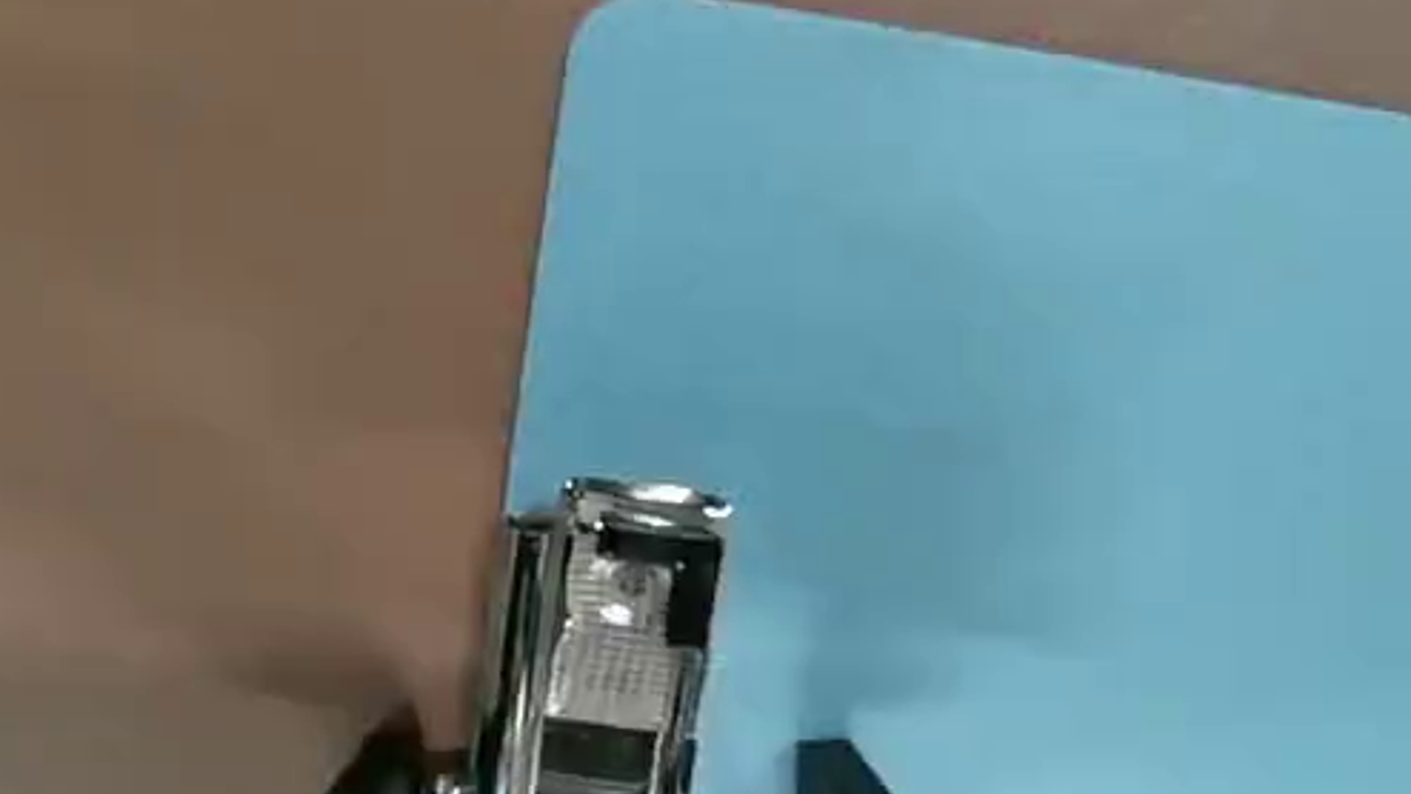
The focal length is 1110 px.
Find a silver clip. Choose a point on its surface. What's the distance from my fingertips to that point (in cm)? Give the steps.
Where the fingertips would meet: pixel (625, 766), depth ≈ 15.6 cm
Silver clip: pixel (604, 675), depth ≈ 14.1 cm
Ahead = object depth − fingertip depth = 14.1 − 15.6 = -1.5 cm
Right of the fingertips ≈ -0.2 cm
Down from the fingertips ≈ -1.7 cm
Total distance = √(ahead² + right² + down²) = √((-1.5)² + (-0.2)² + (-1.7)²) = 2.3 cm
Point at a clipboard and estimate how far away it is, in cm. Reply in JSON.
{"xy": [1112, 432], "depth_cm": 14.5}
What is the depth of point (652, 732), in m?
0.14
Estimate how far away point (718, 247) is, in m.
0.14
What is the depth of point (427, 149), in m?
0.14
